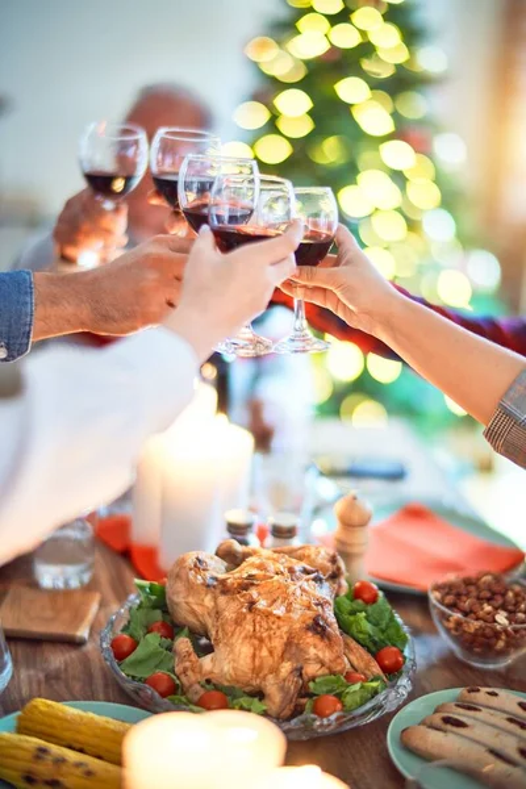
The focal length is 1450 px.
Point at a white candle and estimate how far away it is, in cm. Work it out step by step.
Location: (201, 750)
Edge pixels: (122, 758), (286, 744)
Apparent span = √((286 - 122)² + (758 - 744)²) = 165 px
Actual span ≈ 13.9 cm
Depth = focal length × actual span / apparent span = 1450 × 13.9 / 165 = 122.2 cm
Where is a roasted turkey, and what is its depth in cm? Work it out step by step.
Location: (262, 621)
Edge pixels: (167, 597), (378, 666)
Apparent span = √((378 - 167)² + (666 - 597)²) = 222 px
Actual span ≈ 23.3 cm
Depth = focal length × actual span / apparent span = 1450 × 23.3 / 222 = 152.2 cm
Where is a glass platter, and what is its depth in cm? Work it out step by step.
Location: (289, 726)
Edge pixels: (105, 660), (397, 708)
Apparent span = √((397 - 105)² + (708 - 660)²) = 296 px
Actual span ≈ 30.4 cm
Depth = focal length × actual span / apparent span = 1450 × 30.4 / 296 = 148.9 cm
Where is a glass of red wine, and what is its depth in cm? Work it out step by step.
Location: (200, 199)
Edge pixels: (203, 154), (234, 349)
Apparent span = √((234 - 203)² + (349 - 154)²) = 197 px
Actual span ≈ 21.8 cm
Depth = focal length × actual span / apparent span = 1450 × 21.8 / 197 = 160.5 cm
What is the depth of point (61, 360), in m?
1.237
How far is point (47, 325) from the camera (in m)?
1.812
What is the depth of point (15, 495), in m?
1.190
